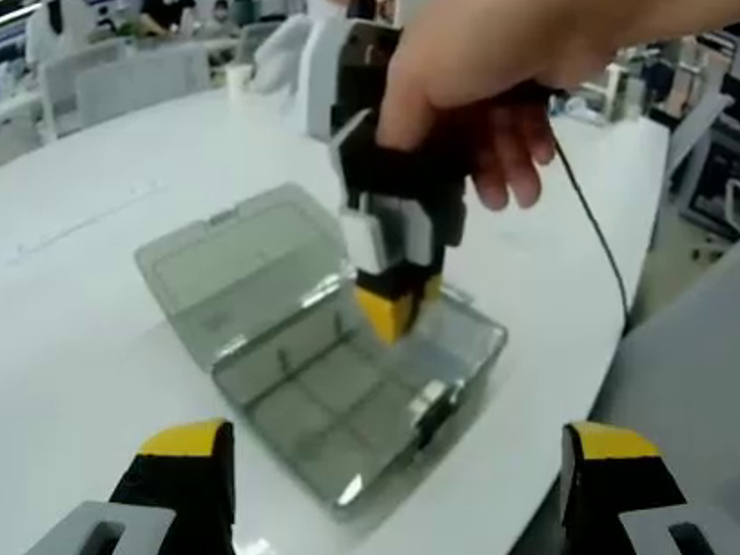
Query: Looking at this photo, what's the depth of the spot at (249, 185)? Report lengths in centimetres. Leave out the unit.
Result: 50.4
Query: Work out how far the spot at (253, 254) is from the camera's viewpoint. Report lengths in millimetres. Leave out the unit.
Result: 298
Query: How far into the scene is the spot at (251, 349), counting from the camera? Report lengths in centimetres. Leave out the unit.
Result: 23.7
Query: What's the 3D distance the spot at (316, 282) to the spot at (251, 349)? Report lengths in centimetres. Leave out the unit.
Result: 8.2
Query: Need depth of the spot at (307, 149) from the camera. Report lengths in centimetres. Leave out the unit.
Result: 61.8
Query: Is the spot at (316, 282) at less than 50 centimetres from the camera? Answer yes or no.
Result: Yes.
